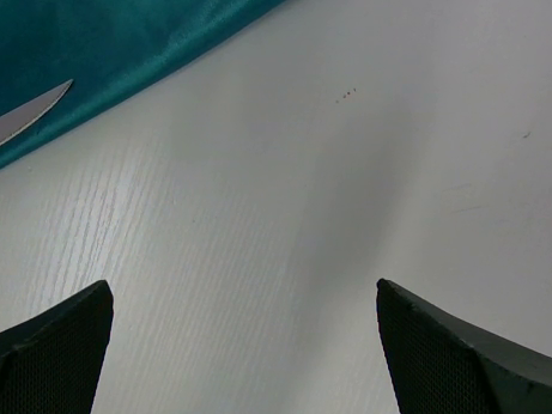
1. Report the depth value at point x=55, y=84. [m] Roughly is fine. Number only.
0.28
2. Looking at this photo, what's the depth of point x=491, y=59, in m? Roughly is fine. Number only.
0.28
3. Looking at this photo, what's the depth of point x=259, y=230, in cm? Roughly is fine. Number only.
28
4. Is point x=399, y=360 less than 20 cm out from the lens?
Yep
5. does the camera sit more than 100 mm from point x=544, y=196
Yep
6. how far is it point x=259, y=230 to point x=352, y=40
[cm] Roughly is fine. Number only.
12
